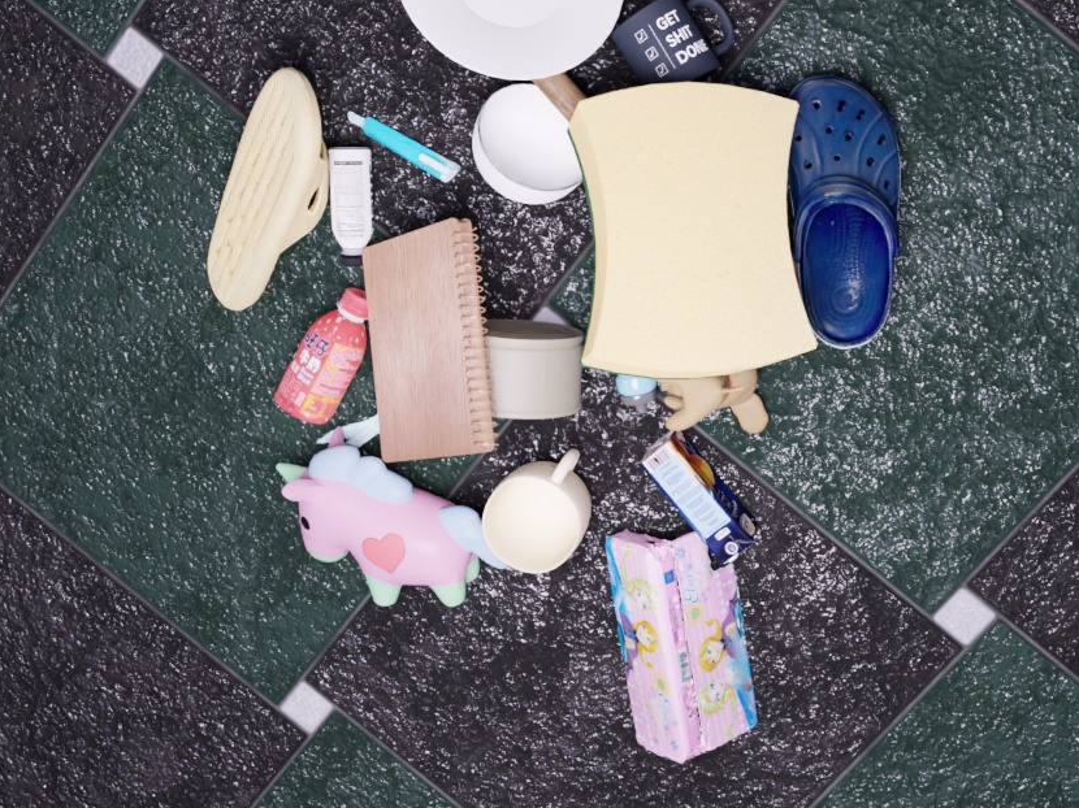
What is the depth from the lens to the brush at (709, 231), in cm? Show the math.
Edges: (692, 81), (692, 378)
Physical size across the view ≈ 26.1 cm
Size in pixels = 378 - 81 = 297 px
Focal length ≈ 1190 px
Depth = focal length * physical size / size in pixels = 1190 * 26.1 / 297 = 104.6 cm
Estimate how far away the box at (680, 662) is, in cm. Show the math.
Edges: (645, 534), (679, 763)
Physical size across the view ≈ 23.6 cm
Size in pixels = sqrt((679 - 645)^2 + (763 - 534)^2) = 232 px
Depth = focal length * physical size / size in pixels = 1190 * 23.6 / 232 = 121.1 cm
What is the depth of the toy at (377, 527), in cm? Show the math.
Edges: (276, 465), (469, 583)
Physical size across the view ≈ 22.4 cm
Size in pixels = sqrt((469 - 276)^2 + (583 - 465)^2) = 226 px
Depth = focal length * physical size / size in pixels = 1190 * 22.4 / 226 = 117.9 cm
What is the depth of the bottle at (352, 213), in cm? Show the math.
Edges: (349, 146), (352, 265)
Physical size across the view ≈ 11.7 cm
Size in pixels = sqrt((352 - 349)^2 + (265 - 146)^2) = 119 px
Depth = focal length * physical size / size in pixels = 1190 * 11.7 / 119 = 117.0 cm
